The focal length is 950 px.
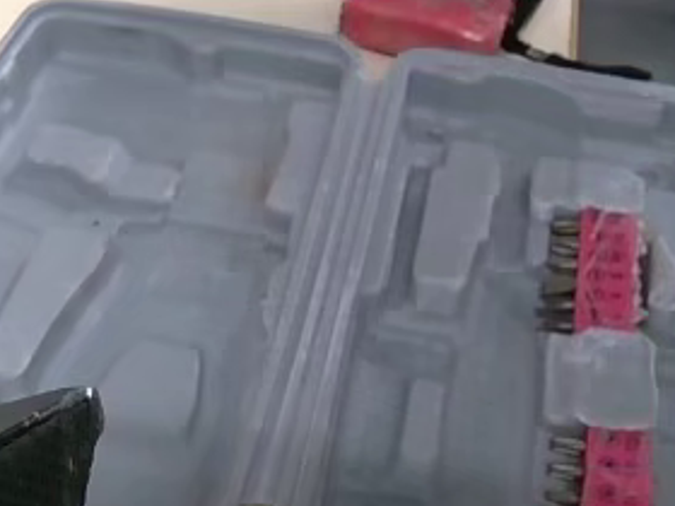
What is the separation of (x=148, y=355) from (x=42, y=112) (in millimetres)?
111

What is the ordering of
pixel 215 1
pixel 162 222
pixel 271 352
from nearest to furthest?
1. pixel 271 352
2. pixel 162 222
3. pixel 215 1

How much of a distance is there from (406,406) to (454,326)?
0.103 ft

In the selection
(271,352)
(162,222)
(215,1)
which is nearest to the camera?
(271,352)

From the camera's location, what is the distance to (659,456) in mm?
244

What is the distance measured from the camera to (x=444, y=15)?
356 millimetres

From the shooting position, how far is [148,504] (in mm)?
223

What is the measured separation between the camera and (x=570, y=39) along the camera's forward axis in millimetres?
375

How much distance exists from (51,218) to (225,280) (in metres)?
0.056

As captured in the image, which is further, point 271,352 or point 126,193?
point 126,193

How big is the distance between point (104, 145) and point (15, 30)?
6.1 cm

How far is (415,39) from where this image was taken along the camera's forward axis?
35.7cm

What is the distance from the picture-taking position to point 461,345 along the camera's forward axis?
0.264 metres

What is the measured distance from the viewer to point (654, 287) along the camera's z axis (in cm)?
27.5

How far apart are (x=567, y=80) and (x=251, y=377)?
155 mm

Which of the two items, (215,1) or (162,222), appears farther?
(215,1)

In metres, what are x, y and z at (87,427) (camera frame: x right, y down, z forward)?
(-0.026, 0.018, 0.096)

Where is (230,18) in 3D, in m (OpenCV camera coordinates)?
(-0.037, -0.081, 0.338)

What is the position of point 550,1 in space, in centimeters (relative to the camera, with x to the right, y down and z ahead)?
(8.6, -10.1, 39.0)

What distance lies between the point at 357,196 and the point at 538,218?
5.8cm

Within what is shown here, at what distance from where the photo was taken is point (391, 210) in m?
0.286

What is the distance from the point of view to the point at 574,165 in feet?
0.997

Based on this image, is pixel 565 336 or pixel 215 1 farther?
pixel 215 1
